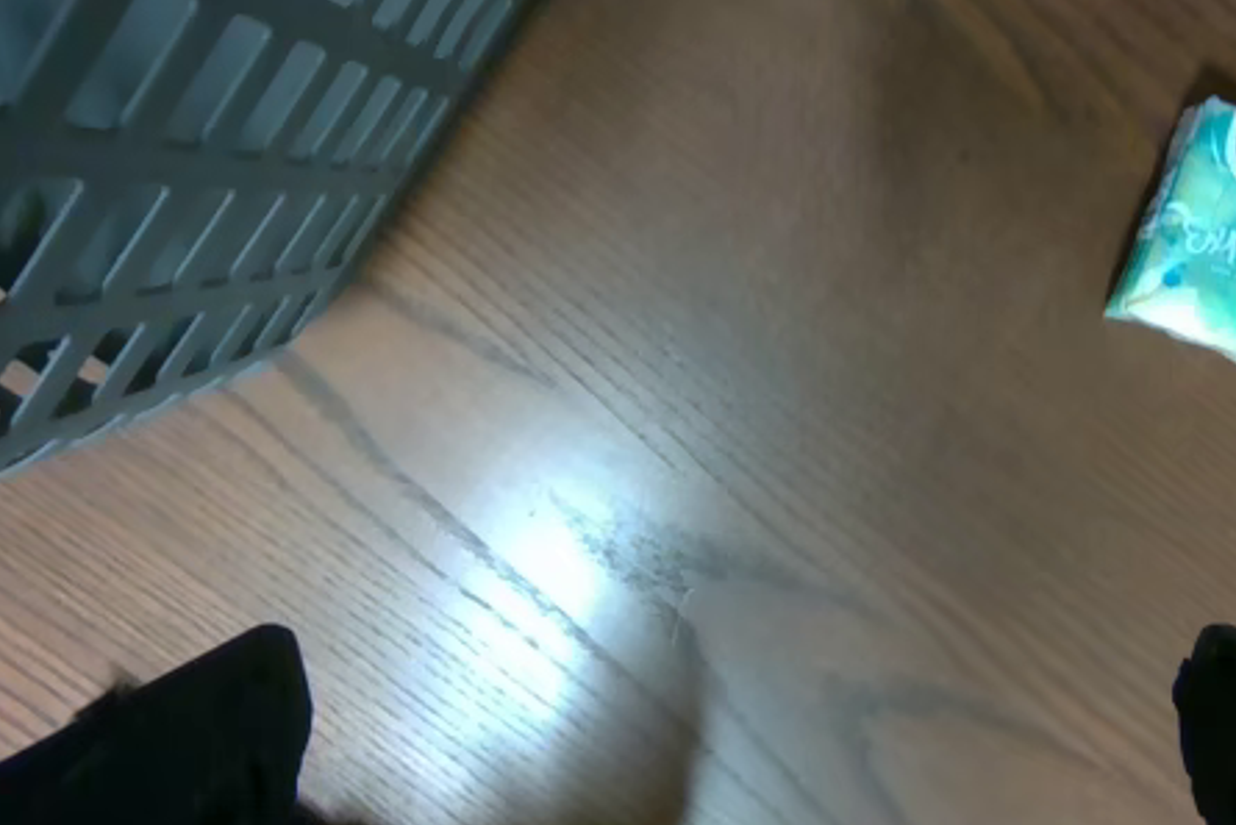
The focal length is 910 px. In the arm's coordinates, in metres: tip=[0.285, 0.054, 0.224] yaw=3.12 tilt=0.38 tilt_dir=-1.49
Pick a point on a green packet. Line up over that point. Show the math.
Green packet: at (1223, 265)
Spot straight below the gripper: (756, 405)
Error right in the picture ≈ 0.147 m
Error up in the picture ≈ 0.052 m
Picture right, in the arm's axes = (cos(yaw), sin(yaw)) = (cos(3.12), sin(3.12)) = (-1.000, 0.022)
Picture up, in the arm's axes = (-sin(yaw), cos(yaw)) = (-0.022, -1.000)
Move = error right × picture right + error up × picture up = 0.147 × (-1.000, 0.022) + 0.052 × (-0.022, -1.000) = (-0.148, -0.049) m
New position = tip + move = (0.285, 0.054) + (-0.148, -0.049) = (0.137, 0.005) m
Length of the move = √((-0.148)² + (-0.049)²) = 0.156 m
Already lined up (within 0.02 m)? 0.156 ≥ 0.02, so no
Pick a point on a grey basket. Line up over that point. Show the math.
Grey basket: at (168, 43)
Spot straight below the gripper: (756, 405)
Error right in the picture ≈ -0.100 m
Error up in the picture ≈ 0.082 m
Picture right, in the arm's axes = (cos(yaw), sin(yaw)) = (cos(3.12), sin(3.12)) = (-1.000, 0.022)
Picture up, in the arm's axes = (-sin(yaw), cos(yaw)) = (-0.022, -1.000)
Move = error right × picture right + error up × picture up = -0.100 × (-1.000, 0.022) + 0.082 × (-0.022, -1.000) = (0.098, -0.084) m
New position = tip + move = (0.285, 0.054) + (0.098, -0.084) = (0.383, -0.030) m
Length of the move = √(0.098² + (-0.084)²) = 0.129 m
Already lined up (within 0.02 m)? 0.129 ≥ 0.02, so no
